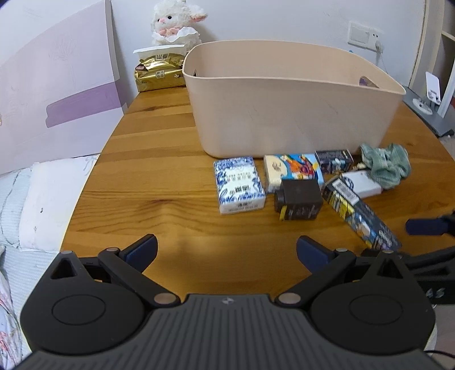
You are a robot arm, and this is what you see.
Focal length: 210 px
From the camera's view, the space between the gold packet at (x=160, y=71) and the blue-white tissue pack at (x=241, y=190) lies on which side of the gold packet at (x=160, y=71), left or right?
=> right
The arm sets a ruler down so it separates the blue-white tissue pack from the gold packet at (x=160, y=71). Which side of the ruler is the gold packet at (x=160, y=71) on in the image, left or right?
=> left
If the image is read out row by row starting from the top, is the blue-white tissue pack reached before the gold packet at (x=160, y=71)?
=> no
